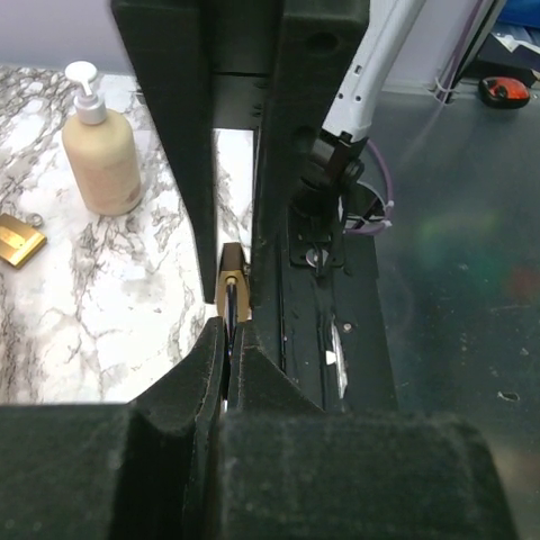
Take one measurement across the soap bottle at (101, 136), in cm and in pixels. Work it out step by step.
Physical span ≈ 7.6 cm
Opposite edges: (64, 150), (130, 127)
Span in the image = √((130 − 64)² + (150 − 127)²) = 70 px
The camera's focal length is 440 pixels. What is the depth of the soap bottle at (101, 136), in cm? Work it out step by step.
Depth = focal length × physical span / span in the image = 440 × 7.6 / 70 = 47.8 cm
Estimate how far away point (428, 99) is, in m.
0.76
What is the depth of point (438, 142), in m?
0.70
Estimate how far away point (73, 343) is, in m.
0.48
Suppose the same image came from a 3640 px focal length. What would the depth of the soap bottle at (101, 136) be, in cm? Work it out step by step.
Depth = focal length × physical span / span in the image = 3640 × 7.6 / 70 = 395.2 cm
